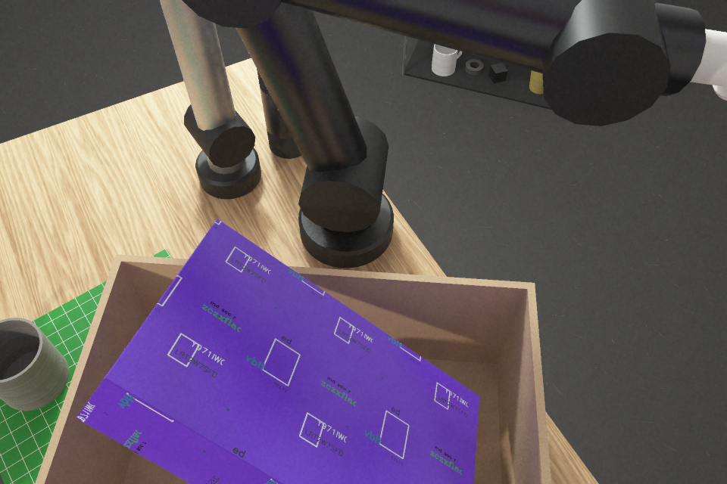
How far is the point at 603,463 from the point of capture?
1.504 m

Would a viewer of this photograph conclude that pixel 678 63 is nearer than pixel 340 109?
Yes

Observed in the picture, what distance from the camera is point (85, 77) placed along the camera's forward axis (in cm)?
224.2

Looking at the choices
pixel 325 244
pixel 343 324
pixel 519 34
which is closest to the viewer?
pixel 519 34

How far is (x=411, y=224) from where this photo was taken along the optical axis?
1892mm

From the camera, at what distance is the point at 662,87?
1.642ft

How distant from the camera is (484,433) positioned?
703 mm

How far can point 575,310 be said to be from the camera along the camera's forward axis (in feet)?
5.685

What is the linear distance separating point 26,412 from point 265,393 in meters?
0.396

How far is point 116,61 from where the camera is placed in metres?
2.289

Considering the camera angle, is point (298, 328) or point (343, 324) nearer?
point (298, 328)

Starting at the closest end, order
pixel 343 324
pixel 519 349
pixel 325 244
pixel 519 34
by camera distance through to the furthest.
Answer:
1. pixel 519 34
2. pixel 343 324
3. pixel 519 349
4. pixel 325 244

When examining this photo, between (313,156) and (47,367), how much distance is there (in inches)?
14.11

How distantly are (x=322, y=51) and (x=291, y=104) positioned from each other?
0.197 feet

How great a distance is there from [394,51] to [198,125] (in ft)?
5.382

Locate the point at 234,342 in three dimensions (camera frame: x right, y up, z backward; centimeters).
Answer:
(-9.5, -7.3, -48.1)

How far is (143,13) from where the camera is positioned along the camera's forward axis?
244.5cm

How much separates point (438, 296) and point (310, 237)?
230 mm

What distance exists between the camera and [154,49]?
232.7 centimetres

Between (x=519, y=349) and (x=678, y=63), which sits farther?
(x=519, y=349)

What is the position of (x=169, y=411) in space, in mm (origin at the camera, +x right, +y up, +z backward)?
(-123, -107, -415)

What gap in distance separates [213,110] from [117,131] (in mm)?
259

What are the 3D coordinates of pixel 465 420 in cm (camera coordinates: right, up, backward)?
(9.0, -15.7, -57.9)
